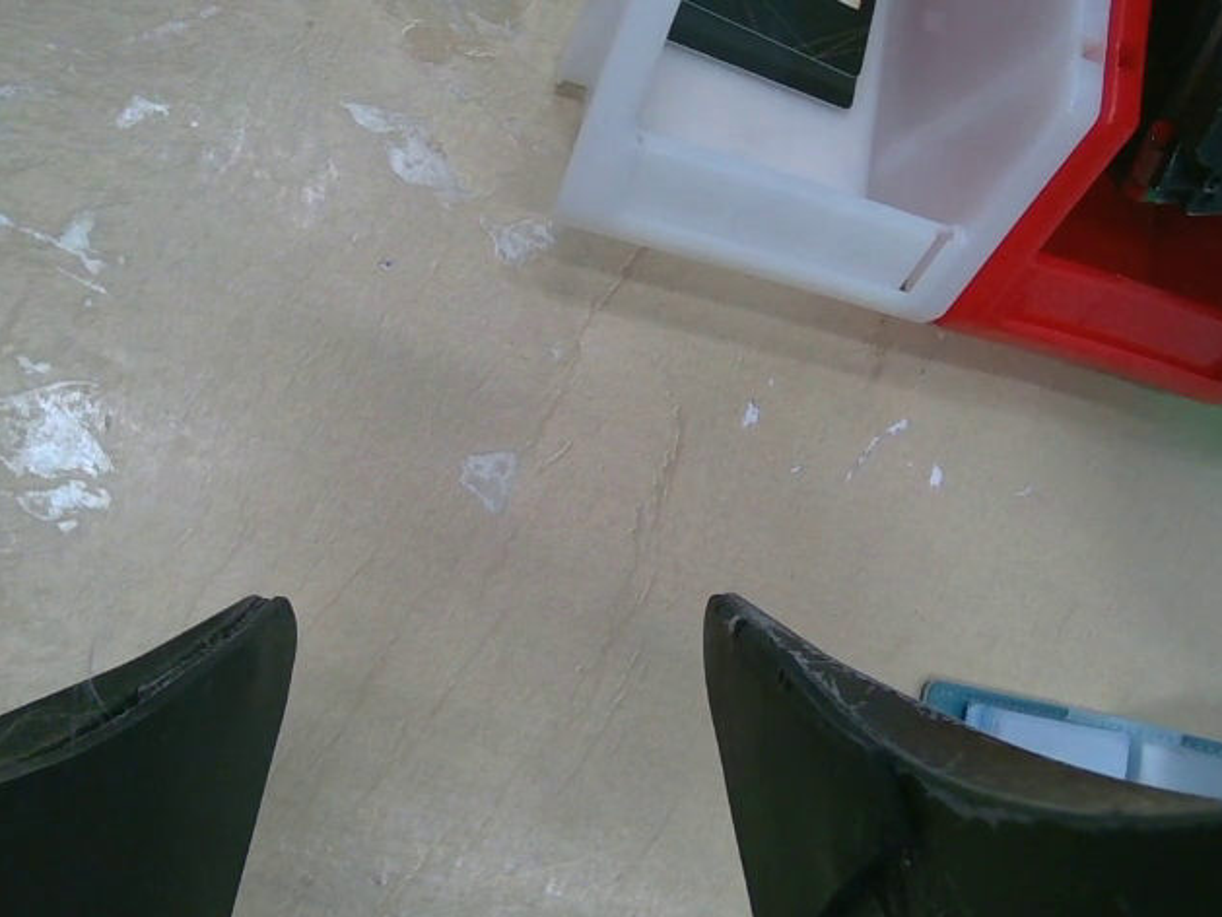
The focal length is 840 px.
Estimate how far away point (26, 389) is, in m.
0.206
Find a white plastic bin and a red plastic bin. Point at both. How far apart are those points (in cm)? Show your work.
White plastic bin: pixel (861, 203), depth ≈ 21.7 cm
Red plastic bin: pixel (1176, 300), depth ≈ 24.1 cm
Gap across the image ≈ 10.3 cm
Depth gap = 24.1 − 21.7 = 2.4 cm
Distance = √(gap across the image² + depth gap²) = √(10.3² + 2.4²) = 10.6 cm
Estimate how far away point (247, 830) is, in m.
0.125
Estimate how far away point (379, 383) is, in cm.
22.9
